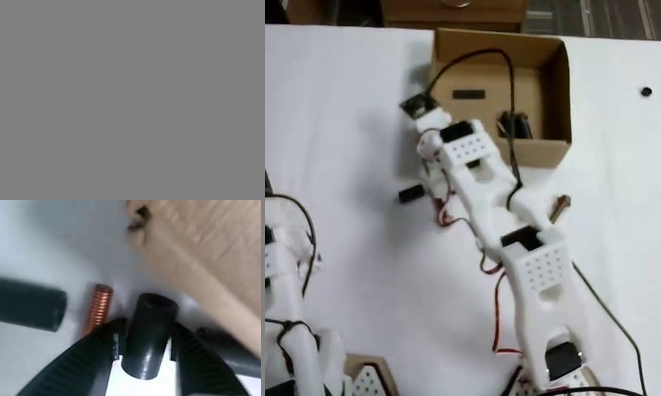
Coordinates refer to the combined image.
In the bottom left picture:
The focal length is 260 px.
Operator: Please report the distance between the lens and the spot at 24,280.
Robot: 10.6cm
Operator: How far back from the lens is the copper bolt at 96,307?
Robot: 10.7cm
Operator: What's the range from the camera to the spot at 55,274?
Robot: 10.4cm
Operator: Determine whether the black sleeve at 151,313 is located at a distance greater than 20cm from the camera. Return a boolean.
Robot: false
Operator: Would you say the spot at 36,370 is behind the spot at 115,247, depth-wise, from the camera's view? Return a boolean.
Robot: true
